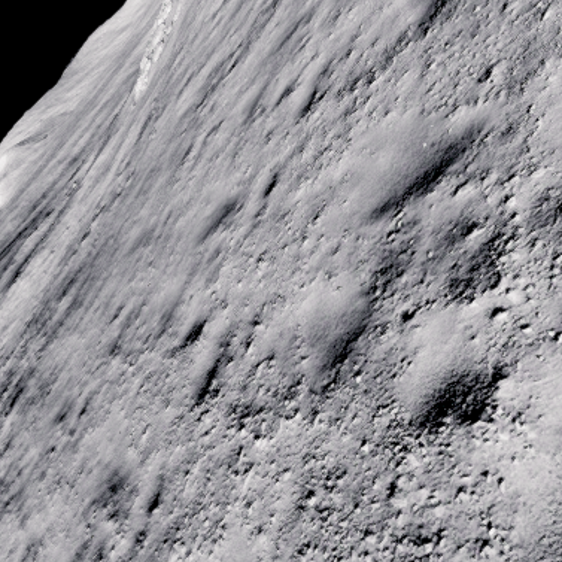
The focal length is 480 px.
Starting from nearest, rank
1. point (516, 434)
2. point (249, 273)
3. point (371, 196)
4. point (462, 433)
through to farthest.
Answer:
1. point (516, 434)
2. point (462, 433)
3. point (371, 196)
4. point (249, 273)

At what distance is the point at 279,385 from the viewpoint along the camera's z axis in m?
4.85

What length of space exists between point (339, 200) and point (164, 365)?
12.0 feet

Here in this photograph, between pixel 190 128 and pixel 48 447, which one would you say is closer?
pixel 48 447

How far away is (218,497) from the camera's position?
16.2ft

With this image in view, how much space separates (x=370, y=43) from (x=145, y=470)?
6197mm

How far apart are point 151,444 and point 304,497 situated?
306 cm

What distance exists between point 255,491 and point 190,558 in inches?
42.3

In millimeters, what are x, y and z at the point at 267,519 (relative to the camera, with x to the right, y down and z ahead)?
(-156, 1908, 4300)

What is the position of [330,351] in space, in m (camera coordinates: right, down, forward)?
(0.40, 0.58, 4.47)

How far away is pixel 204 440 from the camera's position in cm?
550

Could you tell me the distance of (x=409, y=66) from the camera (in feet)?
17.0

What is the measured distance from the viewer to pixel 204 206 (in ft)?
27.9

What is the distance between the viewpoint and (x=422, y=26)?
5.28 metres

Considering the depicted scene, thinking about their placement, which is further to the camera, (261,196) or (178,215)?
(178,215)

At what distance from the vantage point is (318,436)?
4.21 meters

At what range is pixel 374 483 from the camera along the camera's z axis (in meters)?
3.63

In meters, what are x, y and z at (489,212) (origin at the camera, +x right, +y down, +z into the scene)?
(1.49, -0.54, 3.70)

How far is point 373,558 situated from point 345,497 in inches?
16.4

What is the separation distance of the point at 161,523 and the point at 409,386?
3.43m

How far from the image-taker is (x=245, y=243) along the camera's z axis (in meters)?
6.61

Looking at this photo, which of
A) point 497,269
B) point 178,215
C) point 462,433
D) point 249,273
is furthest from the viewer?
point 178,215

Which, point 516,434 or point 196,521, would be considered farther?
point 196,521
